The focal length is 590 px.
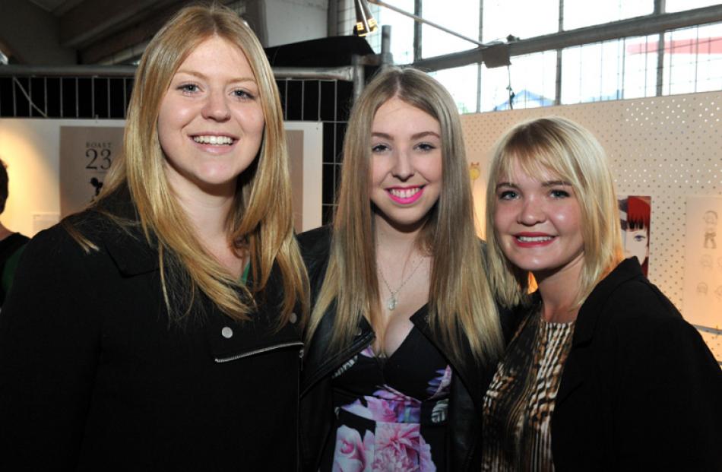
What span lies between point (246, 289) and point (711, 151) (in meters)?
2.14

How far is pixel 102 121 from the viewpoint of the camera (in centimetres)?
348

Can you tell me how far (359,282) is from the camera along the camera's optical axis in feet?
6.68

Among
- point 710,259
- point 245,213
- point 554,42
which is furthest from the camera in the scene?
point 554,42

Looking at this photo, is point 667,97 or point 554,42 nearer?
point 667,97

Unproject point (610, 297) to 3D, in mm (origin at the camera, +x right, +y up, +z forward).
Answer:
(620, -153, 1473)

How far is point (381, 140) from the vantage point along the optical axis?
6.54ft

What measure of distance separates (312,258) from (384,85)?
0.65m

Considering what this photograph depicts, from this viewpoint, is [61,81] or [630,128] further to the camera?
[61,81]

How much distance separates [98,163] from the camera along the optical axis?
3520 mm

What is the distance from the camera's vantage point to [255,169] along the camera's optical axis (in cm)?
171

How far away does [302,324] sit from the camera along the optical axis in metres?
1.66

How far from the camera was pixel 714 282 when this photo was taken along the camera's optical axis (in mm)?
2580

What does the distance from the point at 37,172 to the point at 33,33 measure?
14682 mm

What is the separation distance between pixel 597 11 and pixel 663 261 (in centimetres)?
714

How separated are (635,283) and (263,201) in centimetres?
100

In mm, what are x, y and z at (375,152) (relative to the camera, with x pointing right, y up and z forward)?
(50, 284, 2012)

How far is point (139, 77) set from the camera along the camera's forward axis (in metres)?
1.41

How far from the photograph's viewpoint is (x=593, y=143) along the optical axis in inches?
65.1

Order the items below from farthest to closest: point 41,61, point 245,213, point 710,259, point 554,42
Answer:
point 41,61 > point 554,42 > point 710,259 > point 245,213

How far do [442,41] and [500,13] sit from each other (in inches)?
47.0

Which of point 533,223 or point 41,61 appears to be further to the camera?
point 41,61

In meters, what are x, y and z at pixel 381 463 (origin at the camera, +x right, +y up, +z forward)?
(0.06, -0.70, 1.83)
